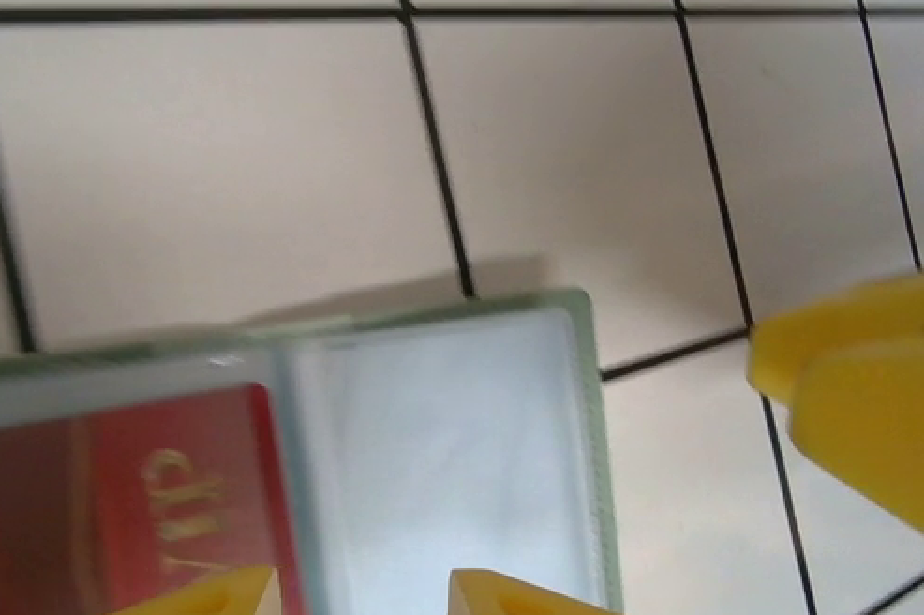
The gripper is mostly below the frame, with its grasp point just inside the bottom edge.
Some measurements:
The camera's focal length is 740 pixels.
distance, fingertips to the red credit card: 57mm
